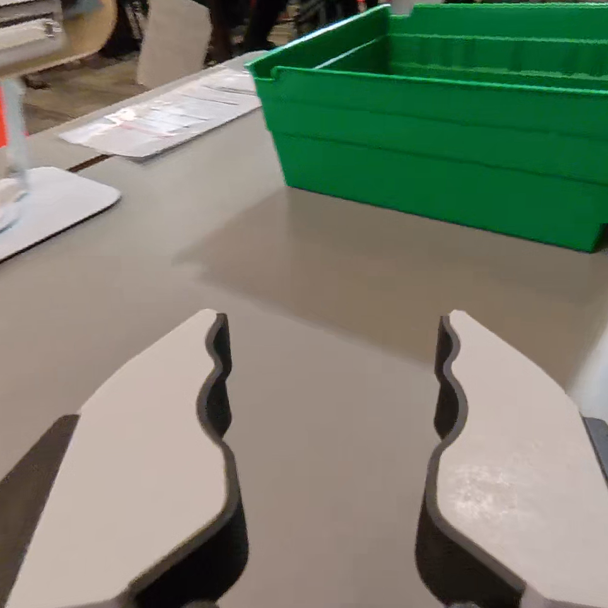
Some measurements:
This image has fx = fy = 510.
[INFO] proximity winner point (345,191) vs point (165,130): point (345,191)
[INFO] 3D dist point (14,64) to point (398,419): 0.37 m
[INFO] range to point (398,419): 0.24 m
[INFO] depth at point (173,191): 0.50 m
